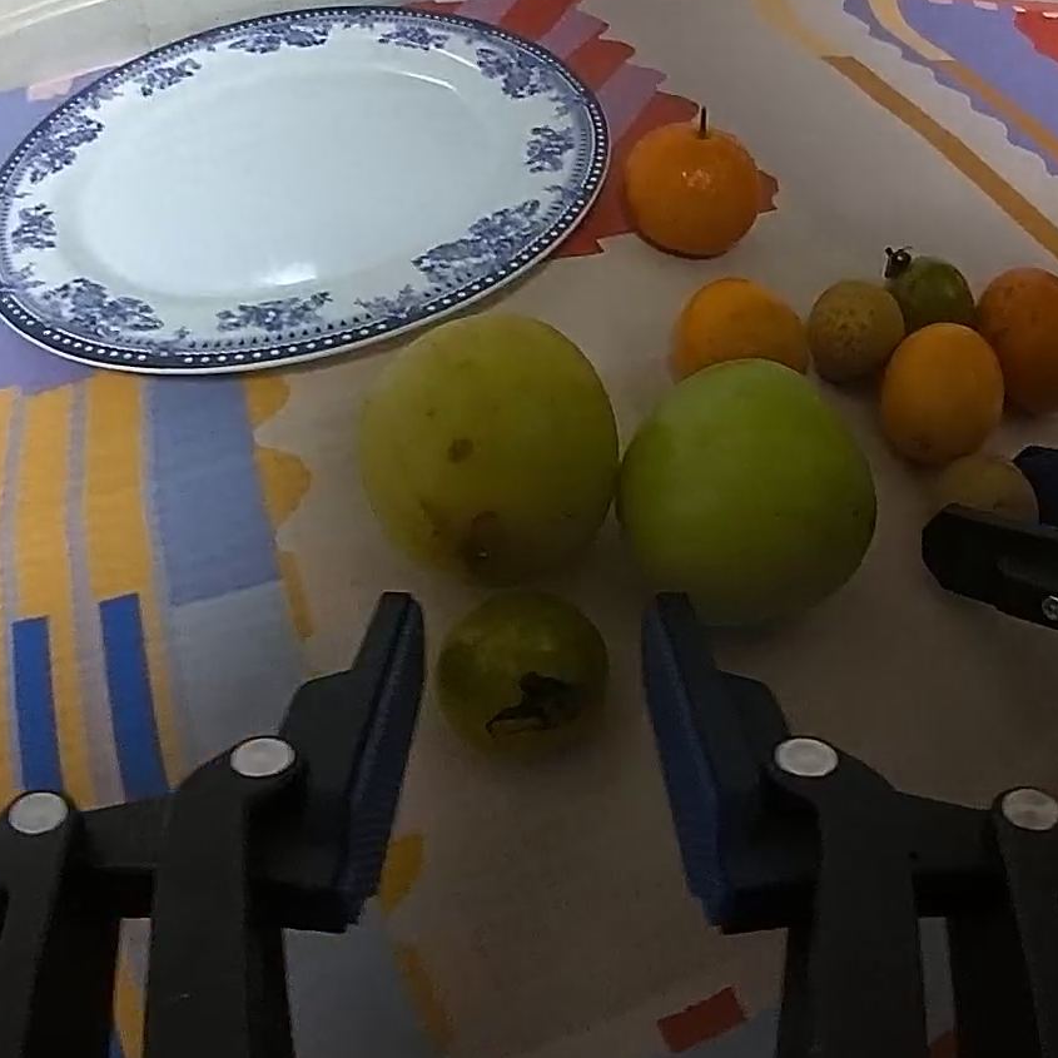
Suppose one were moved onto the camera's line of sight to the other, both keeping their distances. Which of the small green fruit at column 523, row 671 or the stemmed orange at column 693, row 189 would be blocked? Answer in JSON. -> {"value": "the stemmed orange"}
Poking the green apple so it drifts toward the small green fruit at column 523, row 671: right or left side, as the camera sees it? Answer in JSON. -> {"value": "right"}
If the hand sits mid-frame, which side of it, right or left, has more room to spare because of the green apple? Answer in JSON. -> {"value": "left"}
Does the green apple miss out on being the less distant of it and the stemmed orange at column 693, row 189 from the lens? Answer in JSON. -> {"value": "no"}
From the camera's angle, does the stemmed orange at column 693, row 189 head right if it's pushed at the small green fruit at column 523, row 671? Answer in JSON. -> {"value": "no"}
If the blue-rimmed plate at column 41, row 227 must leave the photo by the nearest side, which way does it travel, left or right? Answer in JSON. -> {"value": "left"}
